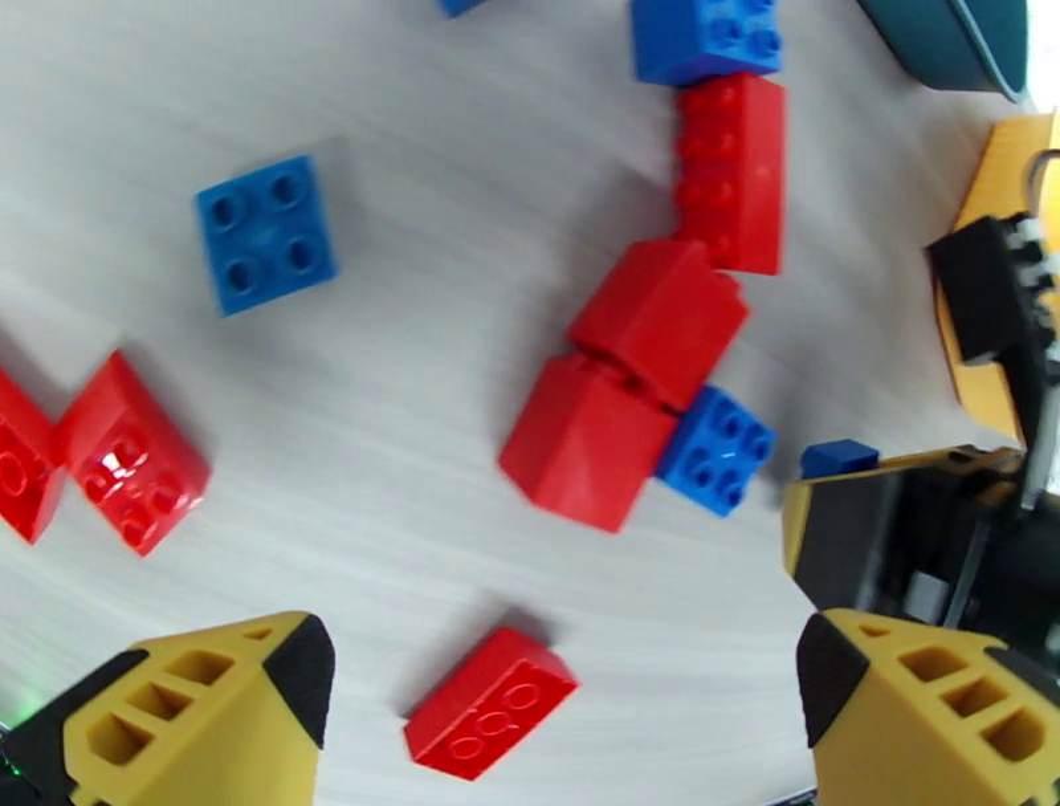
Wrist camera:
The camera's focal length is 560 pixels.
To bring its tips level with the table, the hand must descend 8.8 centimeters.
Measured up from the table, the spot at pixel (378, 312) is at 0.0 centimeters.
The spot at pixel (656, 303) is 3.0 centimeters above the table.
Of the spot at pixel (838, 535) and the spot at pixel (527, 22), the spot at pixel (838, 535) is higher.
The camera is 15.7 centimeters above the table.
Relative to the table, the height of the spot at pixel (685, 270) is 3.1 centimeters.
